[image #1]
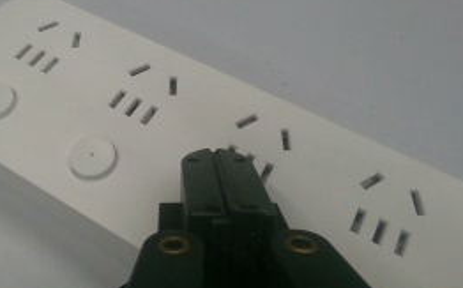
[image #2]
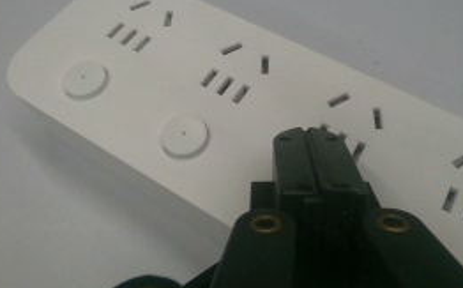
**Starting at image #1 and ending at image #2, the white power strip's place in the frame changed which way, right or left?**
right

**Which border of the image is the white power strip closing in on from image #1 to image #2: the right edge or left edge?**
right edge

